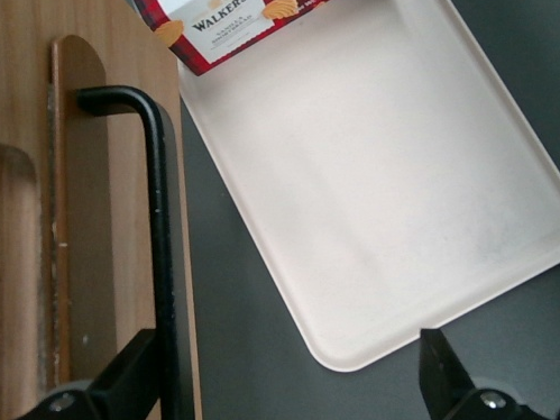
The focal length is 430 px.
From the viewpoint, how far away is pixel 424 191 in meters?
0.386

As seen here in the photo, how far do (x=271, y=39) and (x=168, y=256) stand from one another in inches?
13.18

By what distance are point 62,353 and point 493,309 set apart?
1.136 ft

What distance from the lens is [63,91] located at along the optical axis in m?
0.153

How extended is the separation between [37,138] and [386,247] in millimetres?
308

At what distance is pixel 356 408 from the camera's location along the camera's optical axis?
38.9 centimetres

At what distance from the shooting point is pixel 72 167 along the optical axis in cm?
15.2

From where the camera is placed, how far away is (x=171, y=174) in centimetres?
15.1

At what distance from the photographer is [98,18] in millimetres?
188

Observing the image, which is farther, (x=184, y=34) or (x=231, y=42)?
(x=231, y=42)

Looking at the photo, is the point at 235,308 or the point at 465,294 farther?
the point at 235,308

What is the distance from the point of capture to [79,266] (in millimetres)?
150

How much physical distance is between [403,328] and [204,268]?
19.2 cm

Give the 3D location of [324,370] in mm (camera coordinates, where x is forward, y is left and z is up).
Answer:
(396, -41, -145)

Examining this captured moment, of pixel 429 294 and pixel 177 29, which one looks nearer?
pixel 177 29

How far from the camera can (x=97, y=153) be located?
169 mm

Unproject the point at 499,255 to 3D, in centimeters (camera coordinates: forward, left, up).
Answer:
(37.0, -19.5, -4.1)

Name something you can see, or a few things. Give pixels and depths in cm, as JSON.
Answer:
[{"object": "black handle", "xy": [159, 255], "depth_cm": 14.1}]
